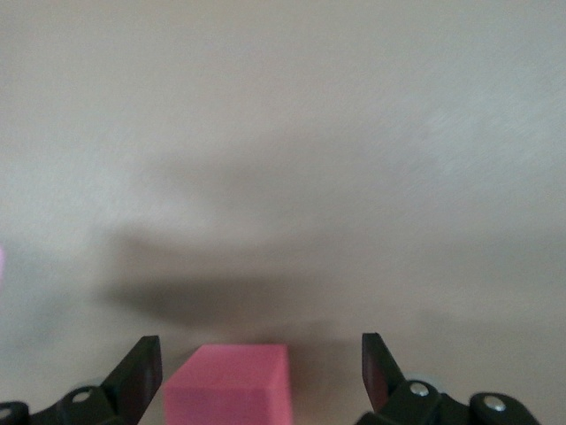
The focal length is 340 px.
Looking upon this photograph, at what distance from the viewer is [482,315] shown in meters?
0.219

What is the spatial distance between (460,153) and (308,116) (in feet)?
0.336

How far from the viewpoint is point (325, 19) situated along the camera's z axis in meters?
0.231

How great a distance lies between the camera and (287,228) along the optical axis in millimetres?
236

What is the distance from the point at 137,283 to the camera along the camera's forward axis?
9.74 inches

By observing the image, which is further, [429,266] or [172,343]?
[172,343]

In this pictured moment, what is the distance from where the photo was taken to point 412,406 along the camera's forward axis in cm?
9.6

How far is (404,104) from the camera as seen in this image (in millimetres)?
225

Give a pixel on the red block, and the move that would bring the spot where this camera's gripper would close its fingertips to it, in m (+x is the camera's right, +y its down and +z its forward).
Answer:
[228, 383], offset (-0.016, 0.022, 0.000)

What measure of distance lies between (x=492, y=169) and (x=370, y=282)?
10.7 centimetres

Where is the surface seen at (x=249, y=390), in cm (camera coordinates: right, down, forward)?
(-1.6, 8.1, 15.7)

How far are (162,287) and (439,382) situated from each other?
0.652ft

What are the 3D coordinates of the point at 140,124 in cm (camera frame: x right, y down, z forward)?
(-10.6, -6.5, 24.9)

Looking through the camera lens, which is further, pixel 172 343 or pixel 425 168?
pixel 172 343

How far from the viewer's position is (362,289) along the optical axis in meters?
0.229

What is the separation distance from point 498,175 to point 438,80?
73 millimetres

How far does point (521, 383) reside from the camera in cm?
21.6

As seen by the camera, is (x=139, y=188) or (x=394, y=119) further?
(x=139, y=188)
